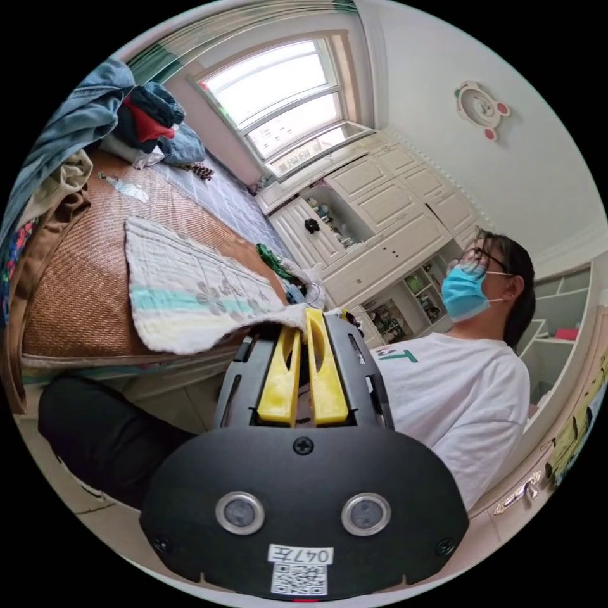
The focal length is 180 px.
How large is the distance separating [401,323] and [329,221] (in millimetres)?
2428

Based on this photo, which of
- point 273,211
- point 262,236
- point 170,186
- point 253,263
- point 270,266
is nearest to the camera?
point 170,186

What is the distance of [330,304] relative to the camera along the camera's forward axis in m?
2.622

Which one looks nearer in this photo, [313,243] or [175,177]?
[175,177]

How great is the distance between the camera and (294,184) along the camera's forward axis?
2.862m

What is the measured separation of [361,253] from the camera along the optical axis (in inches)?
102.31

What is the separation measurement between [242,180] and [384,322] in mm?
3963

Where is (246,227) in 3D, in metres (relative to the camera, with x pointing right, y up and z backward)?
(-0.655, 0.894, -1.774)

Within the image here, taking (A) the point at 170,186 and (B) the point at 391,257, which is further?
(B) the point at 391,257

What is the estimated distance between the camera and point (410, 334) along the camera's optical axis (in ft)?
10.171

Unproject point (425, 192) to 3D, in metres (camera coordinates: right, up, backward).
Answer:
(2.143, 2.098, -2.374)

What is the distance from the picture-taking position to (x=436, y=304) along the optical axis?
303.7 cm

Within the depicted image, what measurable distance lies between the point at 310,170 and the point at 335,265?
6.519 ft

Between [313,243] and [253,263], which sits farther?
[313,243]

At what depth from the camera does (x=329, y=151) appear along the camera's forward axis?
8.718 ft

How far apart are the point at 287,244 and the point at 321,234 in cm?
58.2

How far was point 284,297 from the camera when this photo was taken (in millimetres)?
1523

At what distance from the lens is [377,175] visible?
2576mm

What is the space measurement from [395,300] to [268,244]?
253.2cm

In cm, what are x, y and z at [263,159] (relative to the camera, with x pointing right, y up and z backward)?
(-92.8, 319.7, -295.6)

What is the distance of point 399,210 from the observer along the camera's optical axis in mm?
2481

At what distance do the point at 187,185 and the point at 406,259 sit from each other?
282.2 cm

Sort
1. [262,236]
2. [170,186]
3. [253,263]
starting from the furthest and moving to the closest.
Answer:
[262,236] → [253,263] → [170,186]
